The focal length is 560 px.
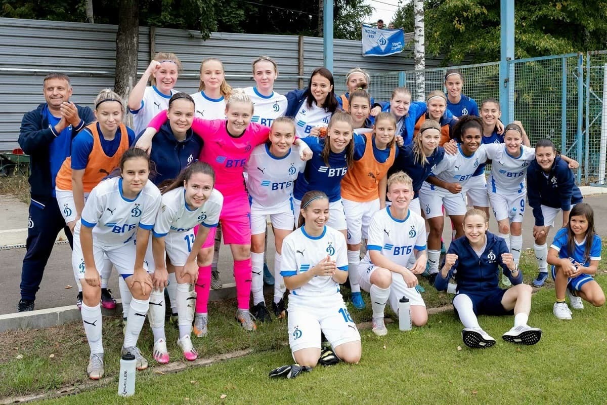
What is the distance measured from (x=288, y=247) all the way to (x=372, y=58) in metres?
12.5

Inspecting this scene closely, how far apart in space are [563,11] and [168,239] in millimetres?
14676

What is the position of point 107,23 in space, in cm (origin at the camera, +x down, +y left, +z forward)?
(-517, 563, 1625)

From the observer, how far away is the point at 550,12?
15.0 meters

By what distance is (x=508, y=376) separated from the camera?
3727mm

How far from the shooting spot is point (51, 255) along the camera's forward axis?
700 centimetres

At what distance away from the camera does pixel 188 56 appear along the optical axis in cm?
1410

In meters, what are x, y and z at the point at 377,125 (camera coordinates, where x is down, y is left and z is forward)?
(-0.71, -0.68, 5.17)

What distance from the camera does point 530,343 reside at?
13.8ft

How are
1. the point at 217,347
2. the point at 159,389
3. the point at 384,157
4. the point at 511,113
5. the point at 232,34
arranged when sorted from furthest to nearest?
the point at 232,34 → the point at 511,113 → the point at 384,157 → the point at 217,347 → the point at 159,389

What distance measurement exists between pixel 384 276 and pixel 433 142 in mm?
1539

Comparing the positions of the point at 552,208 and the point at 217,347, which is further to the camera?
the point at 552,208

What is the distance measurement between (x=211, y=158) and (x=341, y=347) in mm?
1893

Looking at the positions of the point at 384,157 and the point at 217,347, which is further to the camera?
the point at 384,157

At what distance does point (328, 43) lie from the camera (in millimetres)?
13328

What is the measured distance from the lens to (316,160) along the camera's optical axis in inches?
200

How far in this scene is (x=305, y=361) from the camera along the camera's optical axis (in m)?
3.97

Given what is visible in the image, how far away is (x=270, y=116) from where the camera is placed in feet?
18.0

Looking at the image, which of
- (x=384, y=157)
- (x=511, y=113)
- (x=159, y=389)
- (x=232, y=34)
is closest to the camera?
(x=159, y=389)

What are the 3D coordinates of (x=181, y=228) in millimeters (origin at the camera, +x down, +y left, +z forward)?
(197, 936, 4340)

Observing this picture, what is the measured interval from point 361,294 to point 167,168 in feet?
7.82

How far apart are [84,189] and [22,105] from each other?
928 cm

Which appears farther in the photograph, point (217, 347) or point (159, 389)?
point (217, 347)
